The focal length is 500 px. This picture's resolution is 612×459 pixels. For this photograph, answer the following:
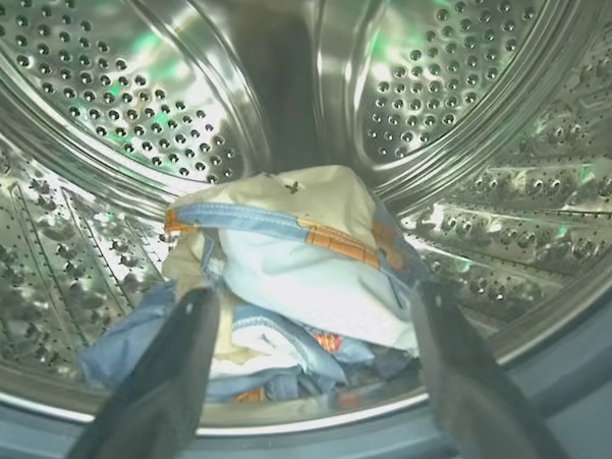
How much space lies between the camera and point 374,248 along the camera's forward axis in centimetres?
23.3

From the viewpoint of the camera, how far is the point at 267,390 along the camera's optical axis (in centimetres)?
24.2

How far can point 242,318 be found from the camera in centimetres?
23.7

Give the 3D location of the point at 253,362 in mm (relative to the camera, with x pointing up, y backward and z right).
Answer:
(-63, -239, -24)

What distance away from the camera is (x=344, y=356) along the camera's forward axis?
0.226 m

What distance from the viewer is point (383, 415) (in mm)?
215

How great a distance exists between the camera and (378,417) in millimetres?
215

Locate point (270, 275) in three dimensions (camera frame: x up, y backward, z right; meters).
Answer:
(-0.021, -0.229, -0.016)

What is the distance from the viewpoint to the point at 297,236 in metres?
0.234

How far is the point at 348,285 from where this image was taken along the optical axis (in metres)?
0.222

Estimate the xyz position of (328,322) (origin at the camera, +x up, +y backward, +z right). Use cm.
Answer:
(-4.1, -22.1, 1.0)

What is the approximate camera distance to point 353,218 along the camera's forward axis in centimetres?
24.6
